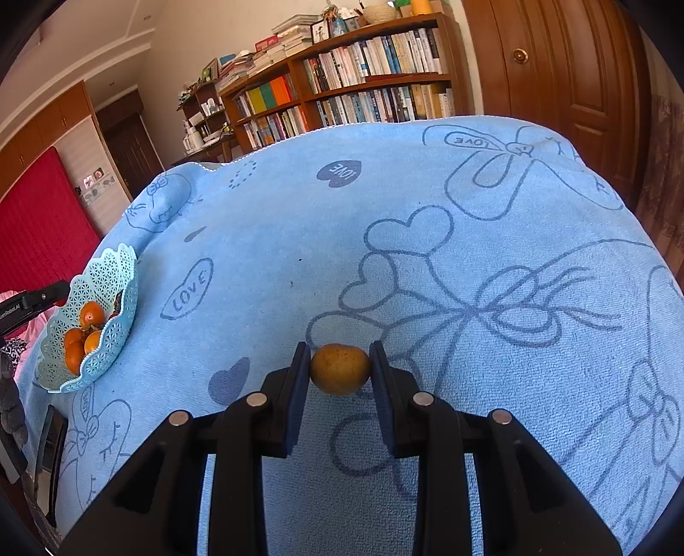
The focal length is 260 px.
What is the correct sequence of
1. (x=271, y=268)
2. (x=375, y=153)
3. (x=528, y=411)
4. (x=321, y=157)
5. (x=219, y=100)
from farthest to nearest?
(x=219, y=100) > (x=321, y=157) > (x=375, y=153) > (x=271, y=268) > (x=528, y=411)

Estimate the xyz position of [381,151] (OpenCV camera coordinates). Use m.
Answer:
(0.060, -0.188, 0.346)

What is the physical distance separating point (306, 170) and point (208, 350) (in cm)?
28.9

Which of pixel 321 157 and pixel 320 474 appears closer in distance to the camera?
pixel 320 474

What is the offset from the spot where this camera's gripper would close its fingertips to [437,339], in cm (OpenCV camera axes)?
(5.4, -0.4, 1.0)

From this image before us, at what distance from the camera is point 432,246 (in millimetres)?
189

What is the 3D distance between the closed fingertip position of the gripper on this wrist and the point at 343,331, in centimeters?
3.4

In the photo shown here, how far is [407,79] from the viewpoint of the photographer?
81.8 cm

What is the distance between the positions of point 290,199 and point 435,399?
0.288 meters

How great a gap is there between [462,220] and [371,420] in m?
0.168

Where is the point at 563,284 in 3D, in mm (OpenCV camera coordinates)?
(154, 2, 133)

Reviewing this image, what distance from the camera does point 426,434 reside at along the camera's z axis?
0.062m

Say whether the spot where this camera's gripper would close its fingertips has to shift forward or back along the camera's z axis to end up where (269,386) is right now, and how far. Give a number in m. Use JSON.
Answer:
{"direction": "back", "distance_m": 0.043}

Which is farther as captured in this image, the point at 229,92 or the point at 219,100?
the point at 219,100

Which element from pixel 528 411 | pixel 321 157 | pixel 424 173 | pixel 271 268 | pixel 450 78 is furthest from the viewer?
pixel 450 78

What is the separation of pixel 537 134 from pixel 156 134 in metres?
5.547

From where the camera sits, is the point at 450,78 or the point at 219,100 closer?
the point at 450,78

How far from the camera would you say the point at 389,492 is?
0.090 meters

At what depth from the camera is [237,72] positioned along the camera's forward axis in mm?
1208

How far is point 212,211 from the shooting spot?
0.374 metres

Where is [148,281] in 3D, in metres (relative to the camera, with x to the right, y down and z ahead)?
(-0.248, 0.000, 0.277)

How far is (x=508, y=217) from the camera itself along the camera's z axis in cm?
18.8

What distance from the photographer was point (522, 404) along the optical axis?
98 millimetres

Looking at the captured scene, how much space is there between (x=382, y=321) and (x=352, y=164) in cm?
25.6

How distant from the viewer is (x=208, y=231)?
12.43 inches

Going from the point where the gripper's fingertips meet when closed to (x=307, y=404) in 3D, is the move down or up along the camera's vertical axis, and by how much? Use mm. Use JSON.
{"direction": "down", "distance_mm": 32}

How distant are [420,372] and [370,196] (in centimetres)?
18.9
